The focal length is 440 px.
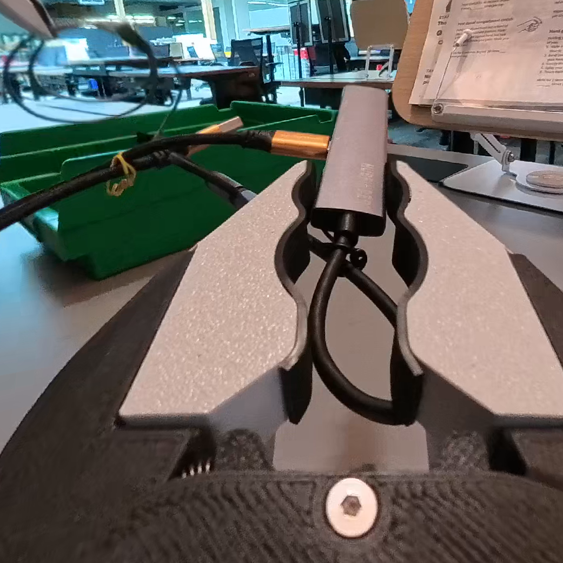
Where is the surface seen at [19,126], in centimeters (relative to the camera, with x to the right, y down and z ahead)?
(-60.0, -38.4, 109.0)

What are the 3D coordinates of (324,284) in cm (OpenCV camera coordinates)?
(1.2, -0.1, 11.3)

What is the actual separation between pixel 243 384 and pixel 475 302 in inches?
1.71

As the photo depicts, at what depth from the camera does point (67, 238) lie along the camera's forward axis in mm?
352

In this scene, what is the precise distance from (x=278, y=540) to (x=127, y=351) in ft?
0.13

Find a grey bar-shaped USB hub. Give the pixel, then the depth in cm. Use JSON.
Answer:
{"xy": [351, 157], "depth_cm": 13.5}

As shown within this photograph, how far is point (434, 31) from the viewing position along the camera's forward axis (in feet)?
1.39

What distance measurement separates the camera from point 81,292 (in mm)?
374

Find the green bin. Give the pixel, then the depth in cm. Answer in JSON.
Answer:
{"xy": [147, 207], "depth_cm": 37.7}

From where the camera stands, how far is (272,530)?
0.05 m

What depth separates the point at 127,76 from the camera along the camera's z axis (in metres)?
3.70

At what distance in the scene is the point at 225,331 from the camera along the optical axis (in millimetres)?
81

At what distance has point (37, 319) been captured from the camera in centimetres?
34.6

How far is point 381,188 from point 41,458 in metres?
0.10

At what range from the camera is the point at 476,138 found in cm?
45.6

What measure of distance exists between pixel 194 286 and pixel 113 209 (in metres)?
0.30
